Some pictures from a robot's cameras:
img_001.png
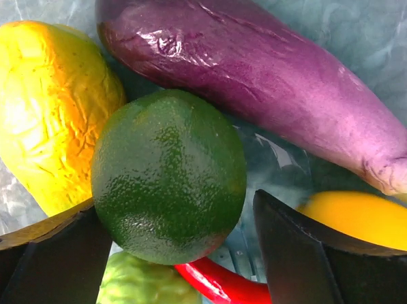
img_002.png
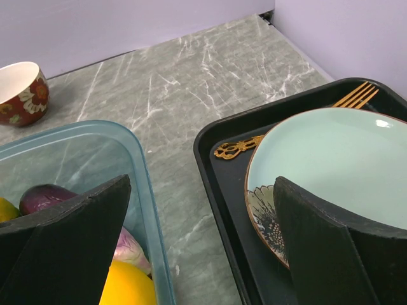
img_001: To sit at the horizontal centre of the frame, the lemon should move left.
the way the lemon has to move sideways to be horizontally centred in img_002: right.
